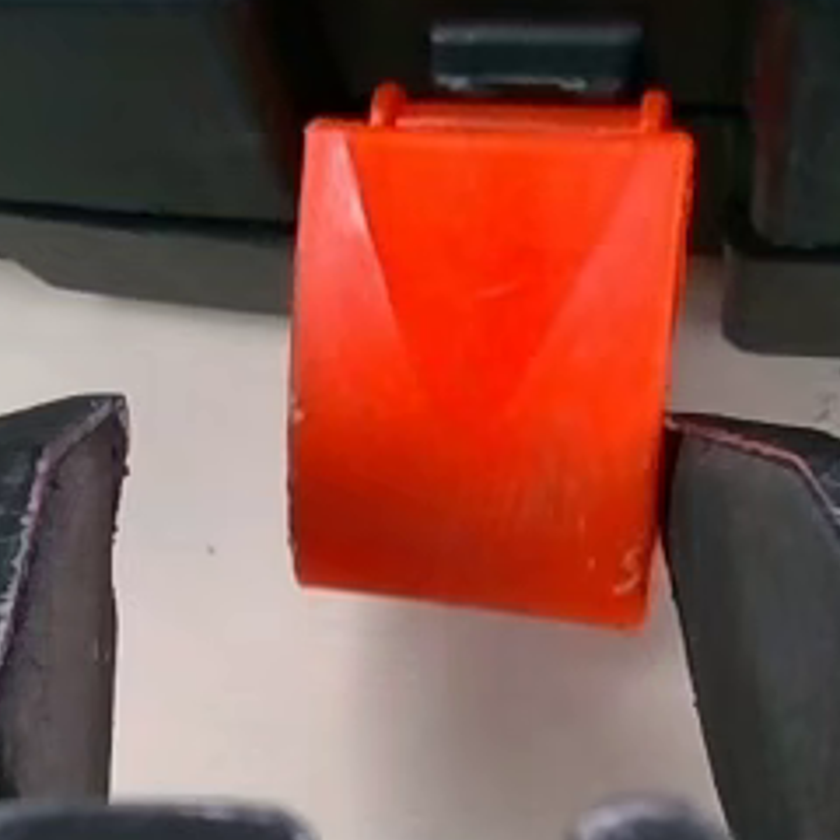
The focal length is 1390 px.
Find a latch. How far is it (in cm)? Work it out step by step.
Location: (484, 362)
Endpoints: (450, 603), (507, 102)
Size in pixels = √((507 - 450)² + (603 - 102)²) = 504 px
Actual size ≈ 3.6 cm
Depth = focal length × actual size / size in pixels = 1390 × 3.6 / 504 = 9.9 cm
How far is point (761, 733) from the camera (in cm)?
8.7
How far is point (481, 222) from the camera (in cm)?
9.7
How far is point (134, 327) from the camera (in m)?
0.151
